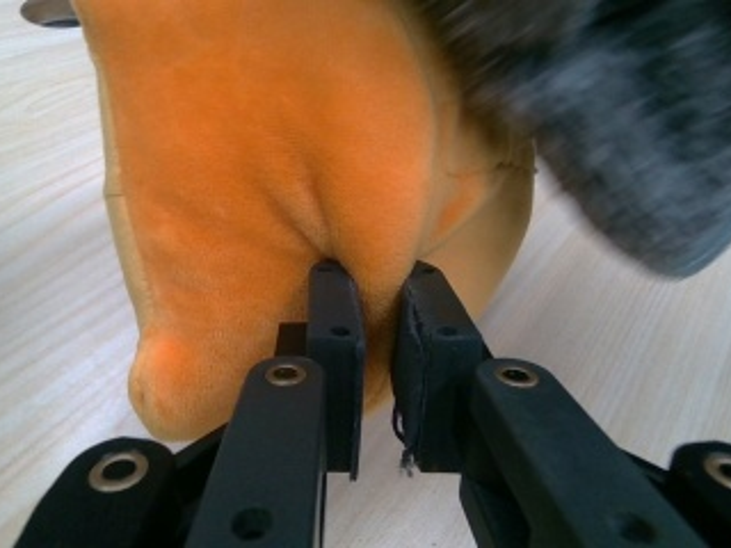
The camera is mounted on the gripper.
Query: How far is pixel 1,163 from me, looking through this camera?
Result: 21 centimeters.
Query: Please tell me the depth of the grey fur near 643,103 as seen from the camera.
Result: 10 centimeters.
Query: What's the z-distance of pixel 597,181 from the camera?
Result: 10 centimeters.
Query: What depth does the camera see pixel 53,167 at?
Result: 22 centimeters.
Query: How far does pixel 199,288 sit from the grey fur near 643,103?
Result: 9 centimeters.
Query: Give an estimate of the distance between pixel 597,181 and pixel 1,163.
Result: 24 centimeters.
